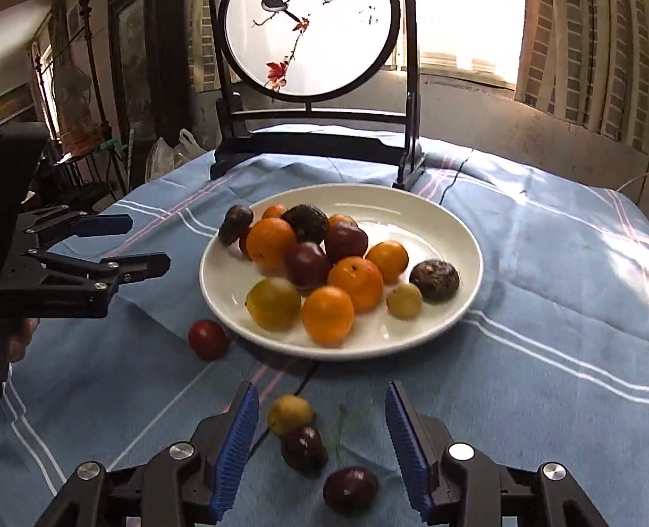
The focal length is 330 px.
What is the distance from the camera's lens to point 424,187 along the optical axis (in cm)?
47.2

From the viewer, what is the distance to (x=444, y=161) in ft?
1.793

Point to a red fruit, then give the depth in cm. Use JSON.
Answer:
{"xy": [208, 339], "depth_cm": 22.9}

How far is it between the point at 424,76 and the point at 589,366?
1.068 m

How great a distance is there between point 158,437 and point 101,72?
2333 mm

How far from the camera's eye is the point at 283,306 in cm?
24.5

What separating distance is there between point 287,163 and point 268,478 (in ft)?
1.693

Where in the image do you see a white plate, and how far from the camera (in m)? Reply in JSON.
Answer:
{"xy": [433, 231], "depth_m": 0.332}

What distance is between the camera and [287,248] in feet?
0.935

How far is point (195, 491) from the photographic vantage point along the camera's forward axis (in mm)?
58

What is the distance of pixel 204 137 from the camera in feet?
5.169

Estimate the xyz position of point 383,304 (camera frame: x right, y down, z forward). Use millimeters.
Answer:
(49, 33, 267)

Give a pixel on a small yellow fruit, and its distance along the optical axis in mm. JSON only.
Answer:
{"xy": [289, 413], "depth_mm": 175}

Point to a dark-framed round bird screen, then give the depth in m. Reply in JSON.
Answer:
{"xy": [312, 42], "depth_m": 0.424}

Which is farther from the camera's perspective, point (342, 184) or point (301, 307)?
point (342, 184)

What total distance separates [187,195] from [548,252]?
0.535 metres

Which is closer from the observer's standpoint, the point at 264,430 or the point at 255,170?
the point at 264,430

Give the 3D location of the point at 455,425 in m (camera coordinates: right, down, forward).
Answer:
(0.084, 0.101, 0.178)

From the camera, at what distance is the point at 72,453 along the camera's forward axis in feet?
0.517

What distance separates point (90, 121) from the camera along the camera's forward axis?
70.98 inches
